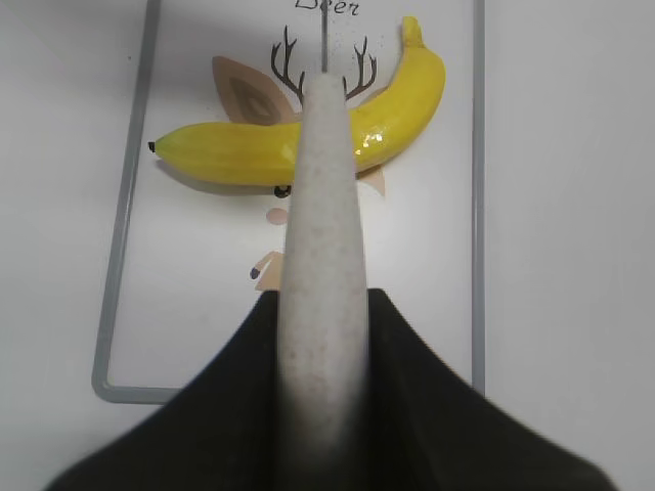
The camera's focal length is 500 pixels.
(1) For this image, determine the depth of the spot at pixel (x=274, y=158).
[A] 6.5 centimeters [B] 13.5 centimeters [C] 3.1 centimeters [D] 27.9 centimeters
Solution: [D] 27.9 centimeters
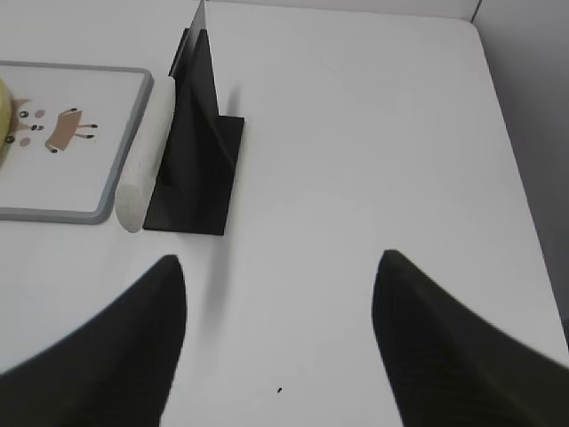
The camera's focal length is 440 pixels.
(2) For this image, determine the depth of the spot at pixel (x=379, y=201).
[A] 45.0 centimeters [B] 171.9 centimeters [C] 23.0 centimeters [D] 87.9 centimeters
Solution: [A] 45.0 centimeters
